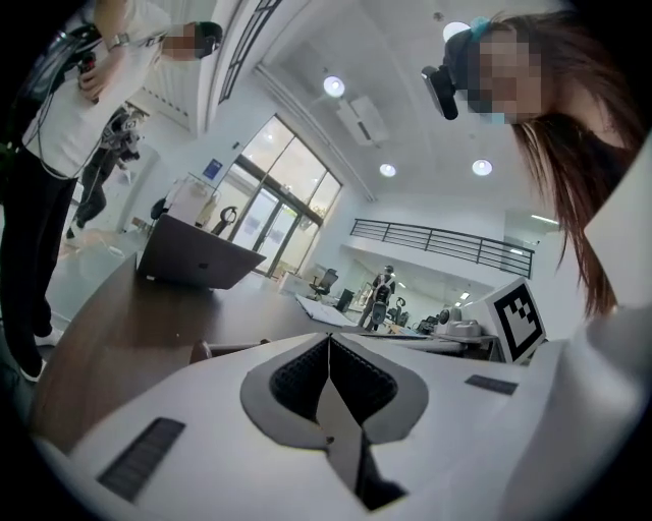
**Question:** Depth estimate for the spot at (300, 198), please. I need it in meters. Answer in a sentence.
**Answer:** From the lens, the spot at (300, 198) is about 4.45 metres away.

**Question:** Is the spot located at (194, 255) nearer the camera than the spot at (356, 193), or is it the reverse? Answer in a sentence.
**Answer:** Between the spot located at (194, 255) and the spot at (356, 193), the one that comes first in depth is the spot located at (194, 255).

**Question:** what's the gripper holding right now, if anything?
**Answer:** nothing, it's empty

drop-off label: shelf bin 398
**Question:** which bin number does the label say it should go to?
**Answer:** bin 398

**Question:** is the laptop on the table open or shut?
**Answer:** it's open

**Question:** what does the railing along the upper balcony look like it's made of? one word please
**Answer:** metal

